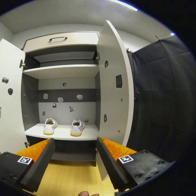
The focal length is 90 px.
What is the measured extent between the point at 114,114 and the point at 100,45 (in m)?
0.374

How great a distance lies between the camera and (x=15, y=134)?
0.259 metres

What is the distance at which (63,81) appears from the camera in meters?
0.682

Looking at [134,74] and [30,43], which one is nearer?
[30,43]

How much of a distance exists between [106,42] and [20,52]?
0.467 meters

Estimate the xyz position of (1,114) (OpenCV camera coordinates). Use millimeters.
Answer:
(-390, 76, 181)

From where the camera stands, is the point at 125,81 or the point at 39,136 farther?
the point at 39,136

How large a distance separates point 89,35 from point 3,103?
654 millimetres

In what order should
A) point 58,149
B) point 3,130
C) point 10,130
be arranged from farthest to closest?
point 58,149, point 10,130, point 3,130

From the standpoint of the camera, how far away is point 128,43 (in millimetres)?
1222

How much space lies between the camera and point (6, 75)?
0.216 meters

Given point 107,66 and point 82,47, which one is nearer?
point 107,66

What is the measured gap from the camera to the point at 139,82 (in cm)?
112.3

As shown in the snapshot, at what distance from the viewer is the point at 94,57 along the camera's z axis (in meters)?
0.638

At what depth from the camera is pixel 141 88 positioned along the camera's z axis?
3.575ft

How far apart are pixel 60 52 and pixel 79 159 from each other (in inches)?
32.50

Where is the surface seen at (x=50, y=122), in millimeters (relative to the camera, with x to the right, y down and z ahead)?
(-308, 188, 498)

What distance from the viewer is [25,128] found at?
380mm

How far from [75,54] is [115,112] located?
1.843 feet

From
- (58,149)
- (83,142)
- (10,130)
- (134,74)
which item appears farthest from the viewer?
(134,74)

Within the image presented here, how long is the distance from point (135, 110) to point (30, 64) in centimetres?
132.7

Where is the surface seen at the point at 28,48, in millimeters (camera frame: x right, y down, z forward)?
(-407, -374, 336)

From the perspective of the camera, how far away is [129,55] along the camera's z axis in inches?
47.46
